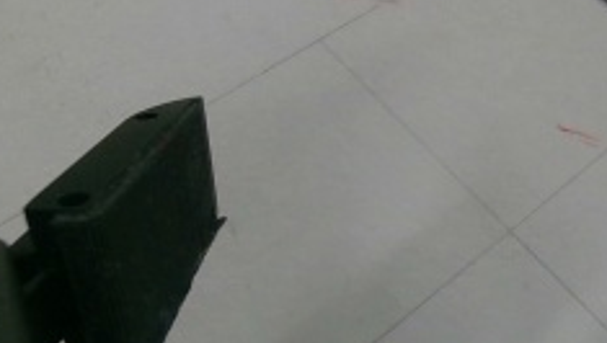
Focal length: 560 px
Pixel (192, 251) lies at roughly 101 mm from the camera.
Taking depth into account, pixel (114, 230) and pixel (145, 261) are 9 mm apart.
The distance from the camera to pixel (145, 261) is 85 mm.
